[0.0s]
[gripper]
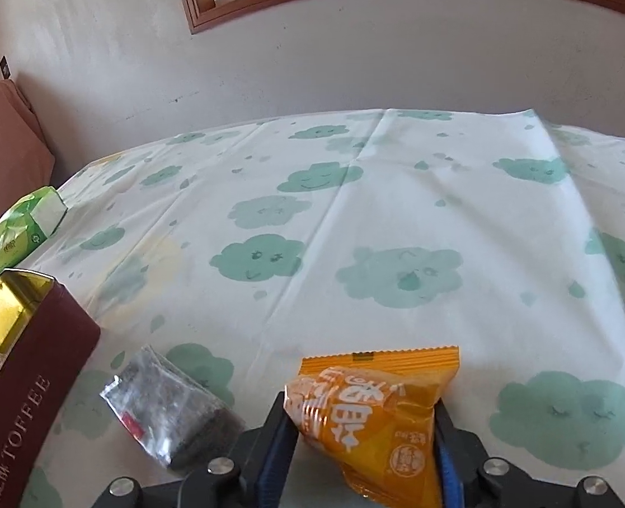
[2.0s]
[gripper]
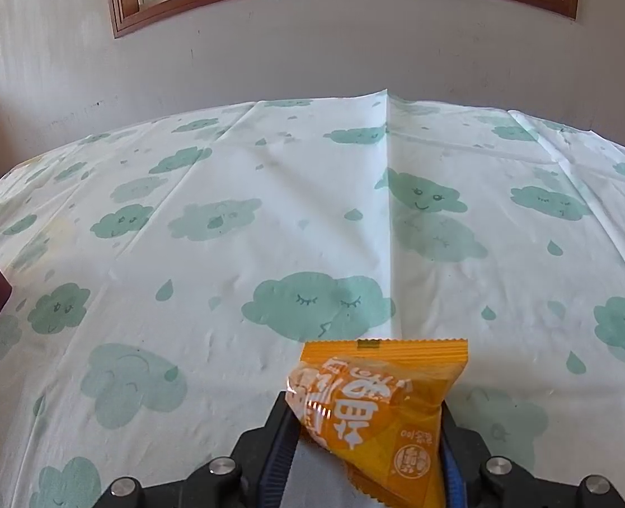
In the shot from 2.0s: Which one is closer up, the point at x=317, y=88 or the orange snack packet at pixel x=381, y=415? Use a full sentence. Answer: Between the point at x=317, y=88 and the orange snack packet at pixel x=381, y=415, the one that comes first in depth is the orange snack packet at pixel x=381, y=415.
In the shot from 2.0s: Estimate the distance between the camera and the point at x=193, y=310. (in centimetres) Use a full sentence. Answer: The camera is separated from the point at x=193, y=310 by 16.9 centimetres.
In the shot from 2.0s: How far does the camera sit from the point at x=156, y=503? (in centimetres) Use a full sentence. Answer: The camera depth at the point at x=156, y=503 is 6.1 centimetres.
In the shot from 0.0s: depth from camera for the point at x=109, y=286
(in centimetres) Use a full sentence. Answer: Along the camera's viewing axis, the point at x=109, y=286 is 24.2 centimetres out.
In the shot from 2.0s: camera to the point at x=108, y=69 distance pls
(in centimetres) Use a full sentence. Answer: The point at x=108, y=69 is at a depth of 106.3 centimetres.
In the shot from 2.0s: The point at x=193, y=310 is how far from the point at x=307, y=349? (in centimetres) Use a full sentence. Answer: Going straight from the point at x=307, y=349 to the point at x=193, y=310 covers 6.9 centimetres.
